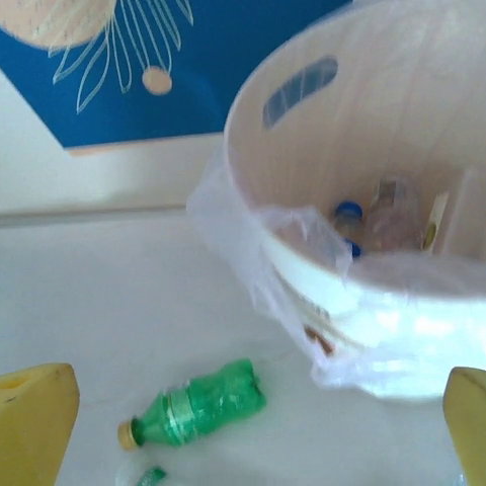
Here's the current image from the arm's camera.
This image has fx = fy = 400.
Physically, the green bottle @ <199, 406> is about 6.3 in in length.
Between the bin and the blue-capped bottle @ <348, 215>, the object deeper in the scene is the blue-capped bottle.
Edge to edge, the green bottle @ <199, 406> spans 2.1 in.
The loose bag is at a depth of 9.8 in.
